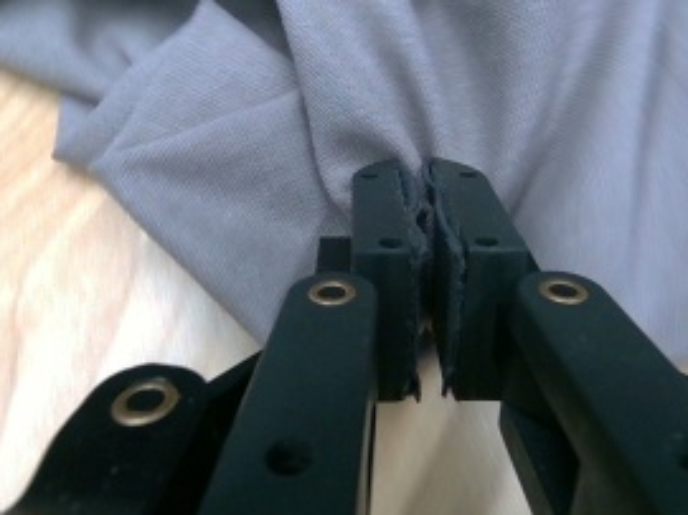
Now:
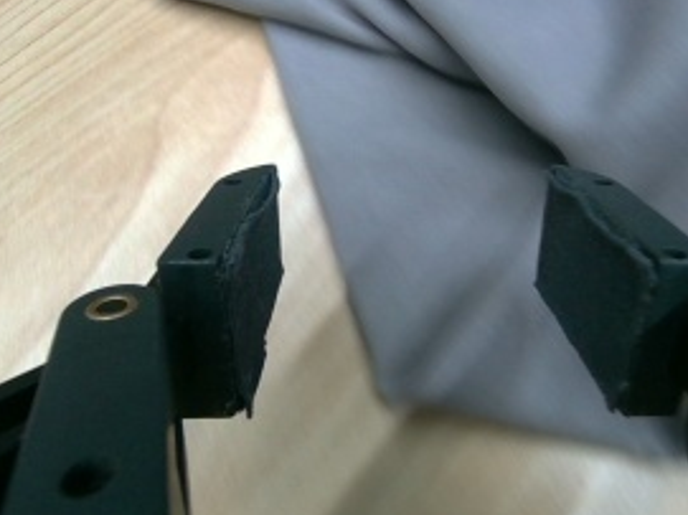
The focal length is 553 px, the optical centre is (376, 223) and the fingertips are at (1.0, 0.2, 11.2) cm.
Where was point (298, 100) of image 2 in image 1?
[166, 243]
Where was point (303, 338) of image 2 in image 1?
out of view
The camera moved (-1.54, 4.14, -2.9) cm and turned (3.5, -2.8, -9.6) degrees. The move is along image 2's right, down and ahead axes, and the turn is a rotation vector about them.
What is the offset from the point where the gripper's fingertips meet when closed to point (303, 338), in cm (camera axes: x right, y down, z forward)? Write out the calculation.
Same point in image 1: out of view, so can't triangulate
Depth by eye: about 12.6 cm
Right of the camera = (x - centre x) * depth / focal length = (303 - 376) * 12.6 / 553 = -1.7 cm
Down from the camera = (y - centre y) * depth / focal length = (338 - 223) * 12.6 / 553 = 2.6 cm
Offset = (right, down, depth) - fingertips = (-1.7, 2.6, 12.6) - (1.0, 0.2, 11.2) = (-2.7, 2.4, 1.4) cm
Between the fingers? no
